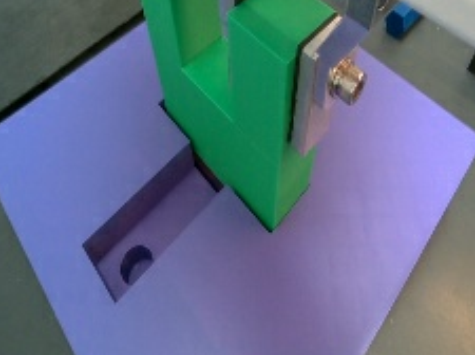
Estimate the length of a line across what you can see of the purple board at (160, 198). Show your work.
Actual span ≈ 23.9 cm
Edges: (16, 116), (382, 324)
Span in pixels = sqrt((382 - 16)^2 + (324 - 116)^2) = 421 px
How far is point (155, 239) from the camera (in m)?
0.201
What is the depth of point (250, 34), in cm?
12.2
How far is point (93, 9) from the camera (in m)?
0.320
